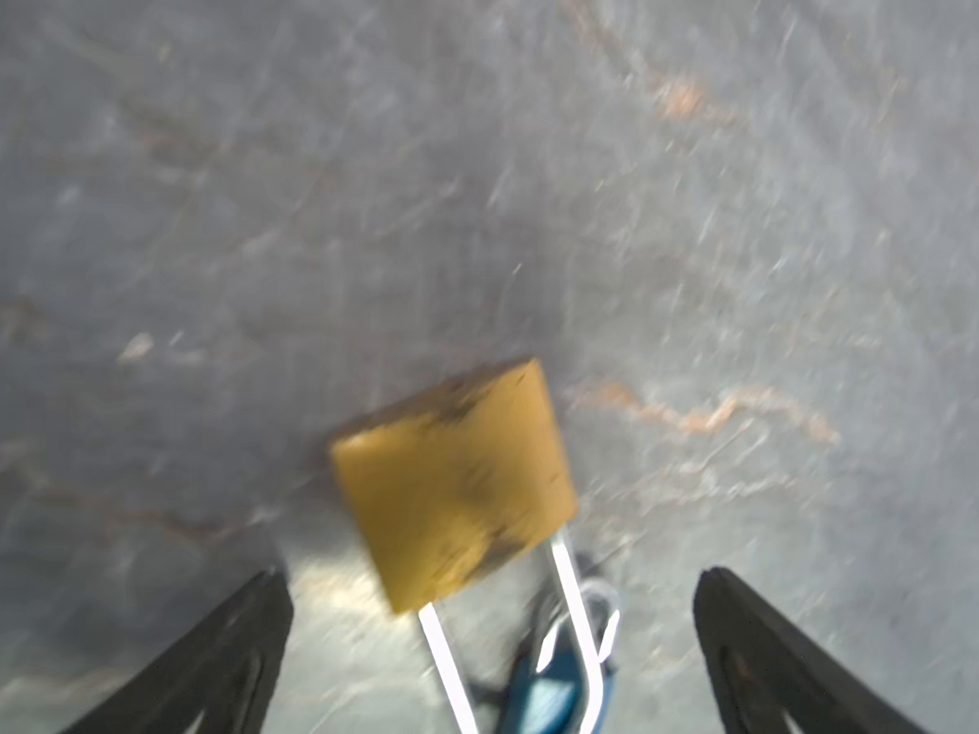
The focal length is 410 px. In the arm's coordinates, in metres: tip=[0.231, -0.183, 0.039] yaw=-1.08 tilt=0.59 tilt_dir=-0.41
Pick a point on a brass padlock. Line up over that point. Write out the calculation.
Brass padlock: pixel (454, 482)
Spot straight below the gripper: (458, 571)
Error right in the picture ≈ -0.001 m
Error up in the picture ≈ 0.022 m
Picture right, in the arm's axes = (cos(yaw), sin(yaw)) = (cos(-1.08), sin(-1.08)) = (0.471, -0.882)
Picture up, in the arm's axes = (-sin(yaw), cos(yaw)) = (0.882, 0.471)
Move = error right × picture right + error up × picture up = -0.001 × (0.471, -0.882) + 0.022 × (0.882, 0.471) = (0.019, 0.011) m
Goal = tip + move = (0.231, -0.183) + (0.019, 0.011) = (0.250, -0.172) m
Distance to move = √(0.019² + 0.011²) = 0.022 m
Already lined up (within 0.02 m)? 0.022 ≥ 0.02, so no
